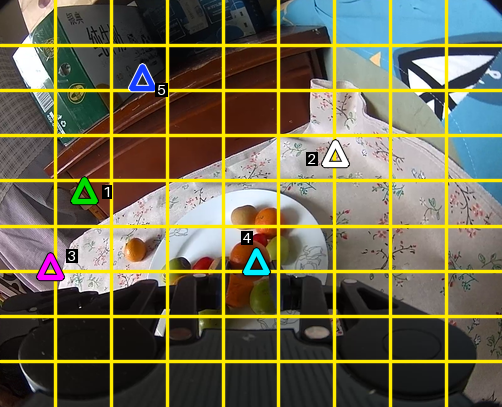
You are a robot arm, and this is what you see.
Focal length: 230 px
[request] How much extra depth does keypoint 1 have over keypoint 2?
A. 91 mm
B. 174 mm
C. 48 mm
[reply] C
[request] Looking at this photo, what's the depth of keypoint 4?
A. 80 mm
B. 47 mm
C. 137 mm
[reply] C
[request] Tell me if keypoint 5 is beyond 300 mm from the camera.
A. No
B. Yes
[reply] B
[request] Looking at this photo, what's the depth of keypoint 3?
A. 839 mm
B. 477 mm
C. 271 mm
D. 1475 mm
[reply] B
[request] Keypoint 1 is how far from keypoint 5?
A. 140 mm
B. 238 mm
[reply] B
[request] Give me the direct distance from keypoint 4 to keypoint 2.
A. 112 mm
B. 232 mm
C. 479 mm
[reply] B
